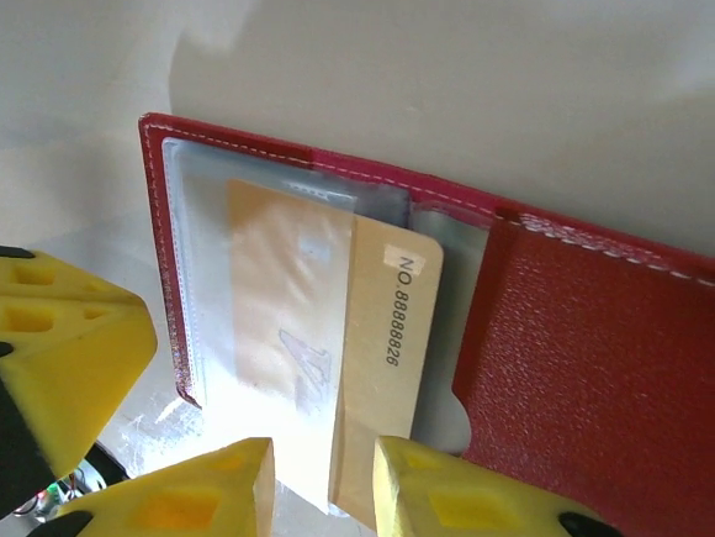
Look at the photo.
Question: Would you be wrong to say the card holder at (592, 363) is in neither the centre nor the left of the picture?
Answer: no

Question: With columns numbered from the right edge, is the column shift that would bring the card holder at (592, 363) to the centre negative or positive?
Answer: positive

